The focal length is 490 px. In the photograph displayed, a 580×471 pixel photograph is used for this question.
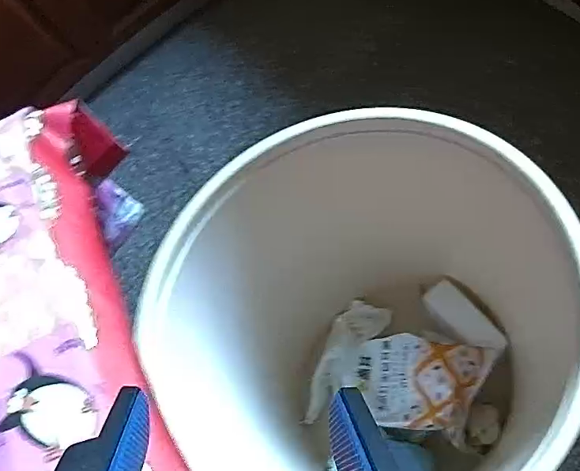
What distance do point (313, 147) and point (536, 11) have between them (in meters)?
0.847

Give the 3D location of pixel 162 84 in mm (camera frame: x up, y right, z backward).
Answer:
(389, -316, -1176)

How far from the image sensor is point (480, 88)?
0.830m

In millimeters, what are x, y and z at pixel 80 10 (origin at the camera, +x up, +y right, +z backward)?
(595, -517, -1083)

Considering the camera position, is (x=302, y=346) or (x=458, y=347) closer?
(x=458, y=347)

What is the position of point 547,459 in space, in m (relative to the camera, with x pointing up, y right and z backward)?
(-0.099, 0.123, -0.186)

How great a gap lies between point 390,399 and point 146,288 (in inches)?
9.47

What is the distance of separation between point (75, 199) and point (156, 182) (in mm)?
731

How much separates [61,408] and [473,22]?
1.014 m

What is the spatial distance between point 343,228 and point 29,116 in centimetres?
27.7

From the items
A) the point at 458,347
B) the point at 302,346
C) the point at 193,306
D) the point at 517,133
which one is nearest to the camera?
the point at 193,306

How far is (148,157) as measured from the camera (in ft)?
3.510

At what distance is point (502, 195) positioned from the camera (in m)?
0.280

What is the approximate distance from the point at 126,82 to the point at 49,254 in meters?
1.136

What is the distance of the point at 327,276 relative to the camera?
451 mm

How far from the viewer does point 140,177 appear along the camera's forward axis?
105.1cm

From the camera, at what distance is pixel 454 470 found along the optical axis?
387 millimetres

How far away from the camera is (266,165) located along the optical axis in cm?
32.9

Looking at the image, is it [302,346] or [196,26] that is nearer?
[302,346]

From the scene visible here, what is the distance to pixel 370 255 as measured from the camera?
0.437 meters

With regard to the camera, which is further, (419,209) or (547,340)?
(419,209)

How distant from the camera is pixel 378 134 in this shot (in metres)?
0.306

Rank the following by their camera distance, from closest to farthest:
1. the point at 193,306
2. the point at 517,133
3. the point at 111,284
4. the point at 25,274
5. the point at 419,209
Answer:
the point at 25,274 → the point at 111,284 → the point at 193,306 → the point at 419,209 → the point at 517,133
